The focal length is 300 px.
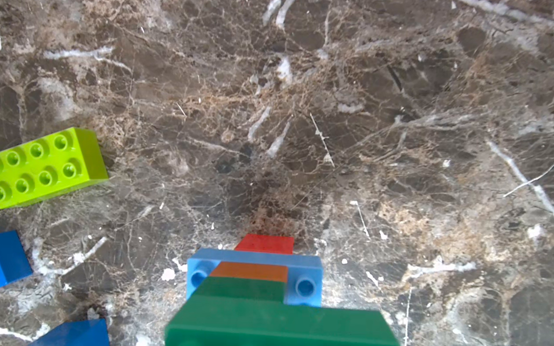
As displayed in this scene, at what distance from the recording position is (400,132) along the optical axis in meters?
0.189

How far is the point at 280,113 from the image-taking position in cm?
19.4

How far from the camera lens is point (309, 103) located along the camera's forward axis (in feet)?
0.633

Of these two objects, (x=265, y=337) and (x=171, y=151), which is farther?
(x=171, y=151)

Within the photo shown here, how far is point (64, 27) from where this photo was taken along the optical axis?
20.4 centimetres

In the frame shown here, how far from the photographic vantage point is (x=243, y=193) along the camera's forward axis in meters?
0.196

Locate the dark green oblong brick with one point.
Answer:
(280, 334)

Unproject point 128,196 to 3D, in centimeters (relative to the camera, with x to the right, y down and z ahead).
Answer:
(-10.1, 1.5, 20.1)

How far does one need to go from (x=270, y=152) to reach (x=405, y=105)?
0.089m

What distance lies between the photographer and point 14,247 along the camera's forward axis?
20.1cm

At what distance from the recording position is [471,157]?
18.6 cm

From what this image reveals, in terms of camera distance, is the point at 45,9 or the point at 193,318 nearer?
the point at 193,318

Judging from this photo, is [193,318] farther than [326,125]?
No

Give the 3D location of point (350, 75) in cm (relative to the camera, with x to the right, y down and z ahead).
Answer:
(4.6, -5.6, 19.1)

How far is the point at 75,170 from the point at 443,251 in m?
0.234

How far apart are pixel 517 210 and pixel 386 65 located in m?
0.118

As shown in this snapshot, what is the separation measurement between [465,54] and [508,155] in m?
0.065

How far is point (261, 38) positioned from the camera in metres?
0.195
